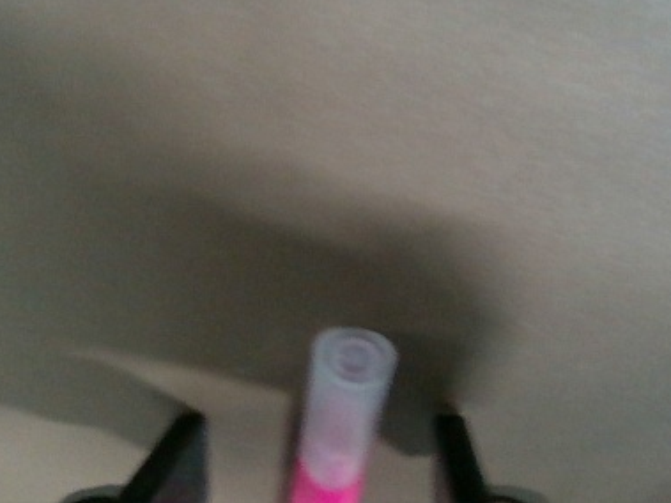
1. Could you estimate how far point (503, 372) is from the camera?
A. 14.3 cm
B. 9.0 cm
A
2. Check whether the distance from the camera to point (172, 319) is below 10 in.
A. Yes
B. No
A
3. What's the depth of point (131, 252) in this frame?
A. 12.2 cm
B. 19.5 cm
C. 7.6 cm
A
